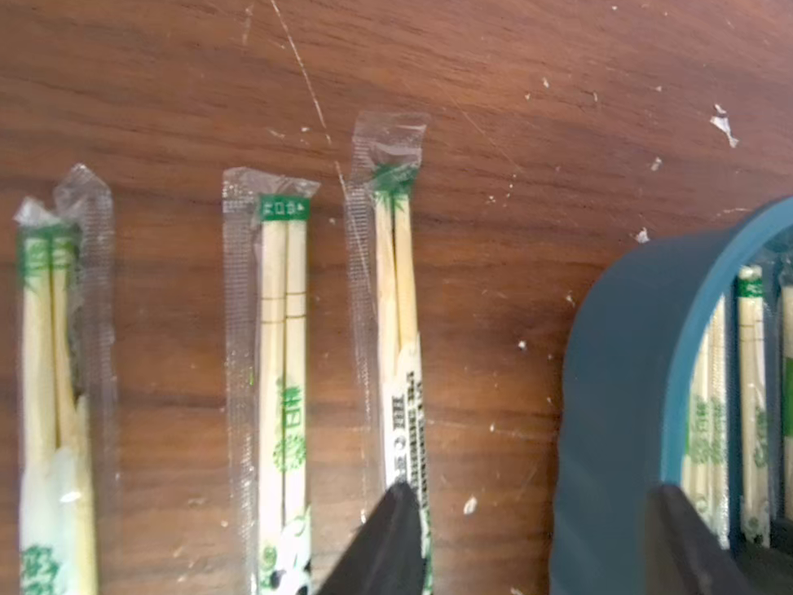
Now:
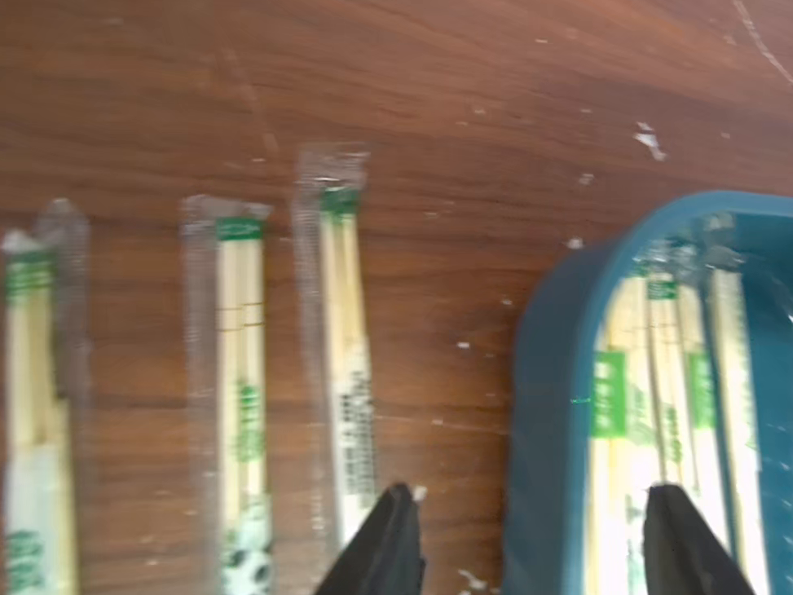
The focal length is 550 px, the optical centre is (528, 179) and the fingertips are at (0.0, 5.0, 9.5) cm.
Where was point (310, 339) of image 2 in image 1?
[359, 335]
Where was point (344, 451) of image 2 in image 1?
[395, 460]
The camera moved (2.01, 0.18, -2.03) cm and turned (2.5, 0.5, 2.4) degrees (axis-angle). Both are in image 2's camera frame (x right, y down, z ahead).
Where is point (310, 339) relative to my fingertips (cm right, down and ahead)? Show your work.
Match in image 1: (359, 335)
Lens distortion: small
With the camera's turn undone = (359, 335) rotated by (-2.5, -0.5, -2.4) degrees = (359, 369)
Parallax in x = 359 - 310 = 49 px
Pixels from centre = 359 - 528 = -169 px
Depth = (focal length * move right - pixels from centre * move ahead) / parallax = (550 * 2.01 - (-169) * (-2.03)) / 49 = (1105.5 - 343.07) / 49 = 762.43 / 49 = 15.6 cm
Right of the camera ≈ -6.2 cm
Down from the camera ≈ 4.2 cm
From the fingertips = (right, down, depth) - fingertips = (-6.2, 4.2, 15.6) - (0.0, 5.0, 9.5) = (-6.2, -0.8, 6.1) cm
Between the fingers? no
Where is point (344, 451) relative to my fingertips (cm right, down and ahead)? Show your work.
Match in image 1: (395, 460)
Lens distortion: small
With the camera's turn undone = (395, 460) rotated by (-2.5, -0.5, -2.4) degrees = (399, 497)
Parallax in x = 399 - 344 = 55 px
Pixels from centre = 399 - 528 = -129 px
Depth = (focal length * move right - pixels from centre * move ahead) / parallax = (550 * 2.01 - (-129) * (-2.03)) / 55 = (1105.5 - 261.87) / 55 = 843.63 / 55 = 15.3 cm
Right of the camera ≈ -5.1 cm
Down from the camera ≈ 7.1 cm
From the fingertips = (right, down, depth) - fingertips = (-5.1, 7.1, 15.3) - (0.0, 5.0, 9.5) = (-5.1, 2.1, 5.8) cm
Between the fingers? no
